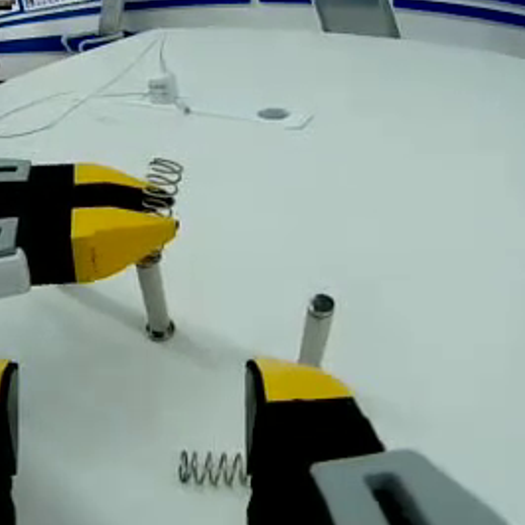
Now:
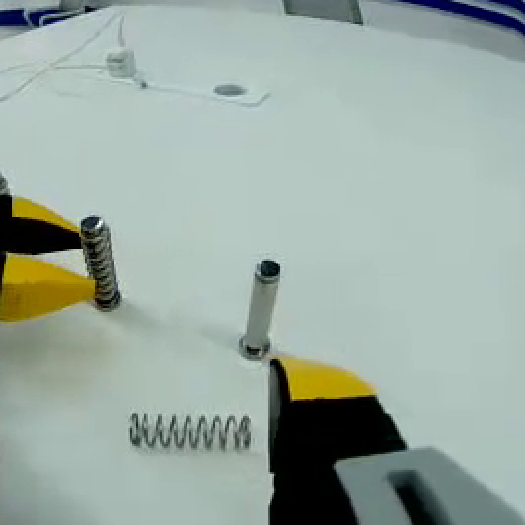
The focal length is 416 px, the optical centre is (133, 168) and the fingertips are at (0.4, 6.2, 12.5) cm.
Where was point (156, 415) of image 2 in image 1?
[206, 452]
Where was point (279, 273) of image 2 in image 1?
[332, 307]
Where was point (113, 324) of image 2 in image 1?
[165, 356]
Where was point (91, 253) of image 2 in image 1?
[142, 284]
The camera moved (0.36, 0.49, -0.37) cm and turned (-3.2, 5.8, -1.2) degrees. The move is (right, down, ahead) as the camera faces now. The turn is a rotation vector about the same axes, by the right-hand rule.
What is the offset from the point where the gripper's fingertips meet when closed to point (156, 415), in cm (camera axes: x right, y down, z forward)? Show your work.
Same point in image 1: (206, 452)
Lens distortion: too large to triangulate
Depth by eye ~ 16.5 cm
Right of the camera ~ 1.1 cm
Down from the camera ~ 11.2 cm
Offset = (right, down, depth) - fingertips = (1.1, 11.2, 16.5) - (0.4, 6.2, 12.5) = (0.7, 5.0, 4.0) cm
Between the fingers? no
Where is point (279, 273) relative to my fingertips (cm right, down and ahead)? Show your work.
Same point in image 1: (332, 307)
Lens distortion: too large to triangulate
Depth by eye ~ 16.1 cm
Right of the camera ~ 6.0 cm
Down from the camera ~ 4.3 cm
Offset = (right, down, depth) - fingertips = (6.0, 4.3, 16.1) - (0.4, 6.2, 12.5) = (5.6, -1.9, 3.6) cm
Between the fingers? no
